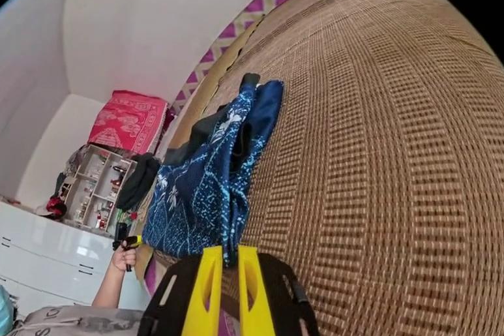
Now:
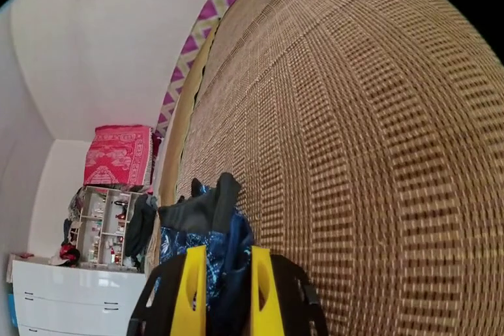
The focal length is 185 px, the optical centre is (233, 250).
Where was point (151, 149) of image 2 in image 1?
[162, 123]
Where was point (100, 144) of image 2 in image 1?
[114, 107]
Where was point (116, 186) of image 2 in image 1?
[119, 151]
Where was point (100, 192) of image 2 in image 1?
[101, 153]
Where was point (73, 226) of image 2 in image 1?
[66, 181]
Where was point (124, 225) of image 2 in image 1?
[117, 191]
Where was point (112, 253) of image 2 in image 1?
[98, 218]
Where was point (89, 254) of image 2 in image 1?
[76, 213]
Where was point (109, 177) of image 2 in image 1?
[114, 140]
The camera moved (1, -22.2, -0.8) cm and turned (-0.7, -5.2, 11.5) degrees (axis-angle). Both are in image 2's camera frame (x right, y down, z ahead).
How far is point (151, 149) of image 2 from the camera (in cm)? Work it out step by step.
In image 1: (162, 123)
Lens distortion: too large to triangulate
Depth by eye: about 275.2 cm
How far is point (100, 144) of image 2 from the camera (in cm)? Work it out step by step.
In image 1: (114, 107)
Lens distortion: too large to triangulate
Depth by eye: about 246.3 cm
